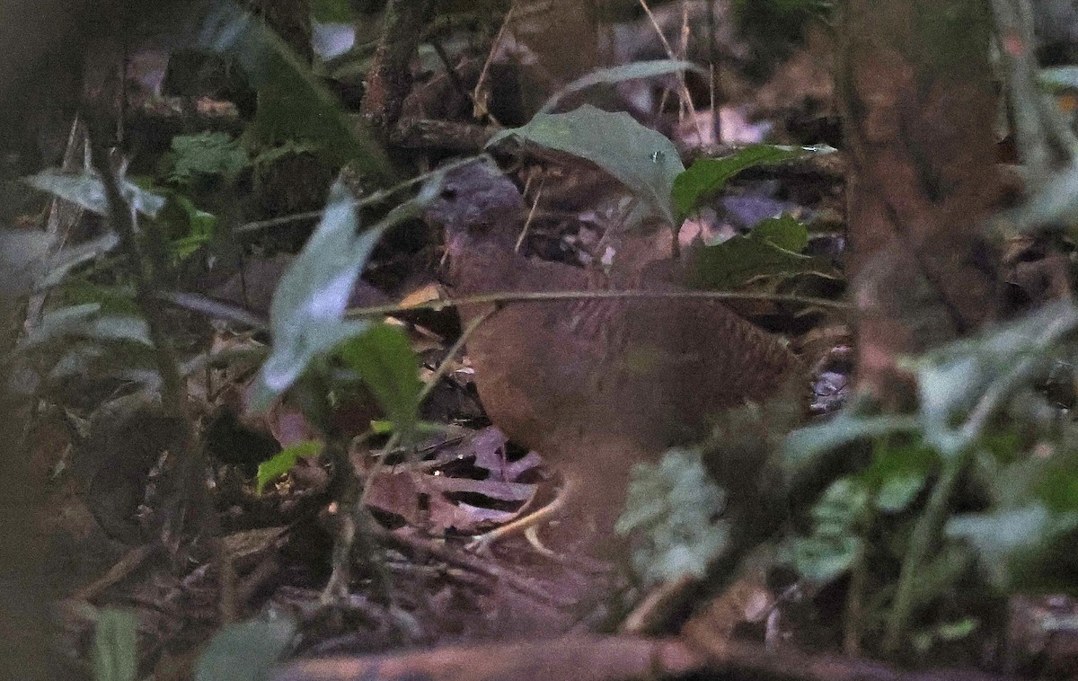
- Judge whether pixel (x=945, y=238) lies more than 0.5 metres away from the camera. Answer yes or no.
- Yes.
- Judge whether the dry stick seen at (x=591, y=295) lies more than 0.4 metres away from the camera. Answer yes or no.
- Yes.
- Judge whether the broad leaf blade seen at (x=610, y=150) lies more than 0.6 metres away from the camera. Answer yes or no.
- Yes.
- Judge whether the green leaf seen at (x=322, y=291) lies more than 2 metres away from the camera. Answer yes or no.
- No.
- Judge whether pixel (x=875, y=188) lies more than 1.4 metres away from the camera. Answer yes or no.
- No.
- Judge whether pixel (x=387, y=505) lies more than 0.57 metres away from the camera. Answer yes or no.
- Yes.
